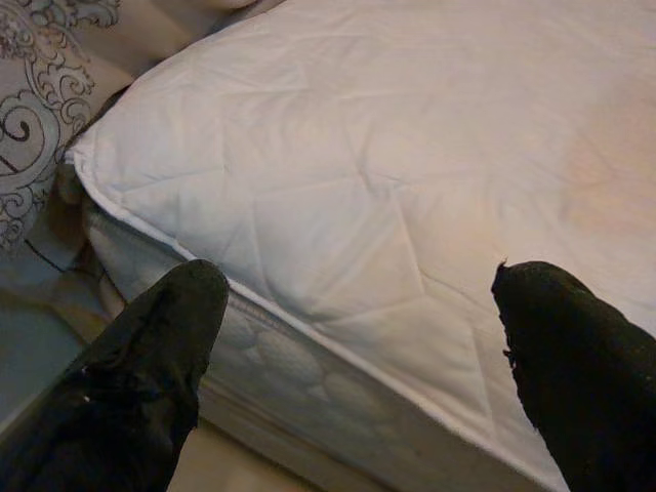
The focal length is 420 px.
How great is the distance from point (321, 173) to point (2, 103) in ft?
0.806

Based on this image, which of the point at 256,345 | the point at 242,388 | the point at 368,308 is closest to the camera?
the point at 368,308

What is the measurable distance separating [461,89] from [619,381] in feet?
1.303

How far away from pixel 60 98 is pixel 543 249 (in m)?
0.405

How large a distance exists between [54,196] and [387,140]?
305 mm

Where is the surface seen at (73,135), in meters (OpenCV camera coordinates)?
(-0.222, -0.092, 0.360)

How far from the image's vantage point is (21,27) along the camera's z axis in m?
0.327

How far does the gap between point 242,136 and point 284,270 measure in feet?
0.413

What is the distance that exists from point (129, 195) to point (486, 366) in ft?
0.958

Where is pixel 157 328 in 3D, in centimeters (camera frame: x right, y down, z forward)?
(-3.0, 1.5, 7.3)

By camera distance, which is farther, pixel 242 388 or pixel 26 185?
pixel 242 388

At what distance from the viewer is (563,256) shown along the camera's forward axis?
0.948 ft

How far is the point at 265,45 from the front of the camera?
1.466 feet

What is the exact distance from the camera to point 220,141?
1.147ft

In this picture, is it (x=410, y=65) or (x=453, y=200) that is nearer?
(x=453, y=200)

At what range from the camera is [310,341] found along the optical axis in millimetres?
318

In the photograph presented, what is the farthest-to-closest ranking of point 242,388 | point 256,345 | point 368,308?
point 242,388
point 256,345
point 368,308

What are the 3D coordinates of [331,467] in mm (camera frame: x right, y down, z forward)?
(4, 288, 527)

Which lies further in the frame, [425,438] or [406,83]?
[406,83]

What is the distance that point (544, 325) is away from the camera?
0.268 feet

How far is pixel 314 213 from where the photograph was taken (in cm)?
31.7

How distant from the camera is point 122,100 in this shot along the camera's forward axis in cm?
38.5

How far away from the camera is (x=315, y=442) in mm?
486
